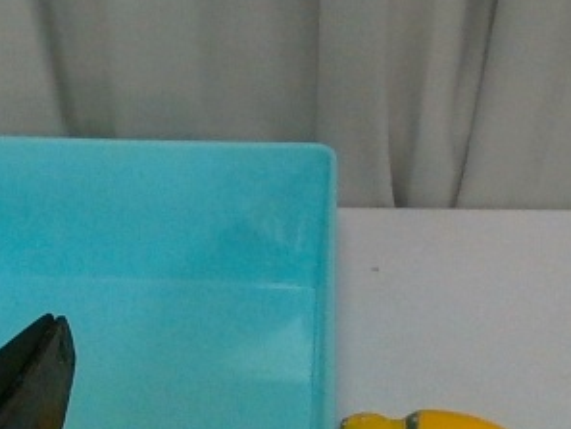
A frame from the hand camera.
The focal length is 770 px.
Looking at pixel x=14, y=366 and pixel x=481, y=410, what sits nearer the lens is pixel x=14, y=366.
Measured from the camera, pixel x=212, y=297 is 48.6 centimeters away.
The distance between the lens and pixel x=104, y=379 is 43.3 centimeters.
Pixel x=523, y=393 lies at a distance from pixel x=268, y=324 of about 15.1 centimeters.
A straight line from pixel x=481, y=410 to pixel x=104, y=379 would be 20.6 centimeters long.
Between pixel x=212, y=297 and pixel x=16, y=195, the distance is 13.4 centimeters.
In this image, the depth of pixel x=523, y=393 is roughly 42.9 centimeters.
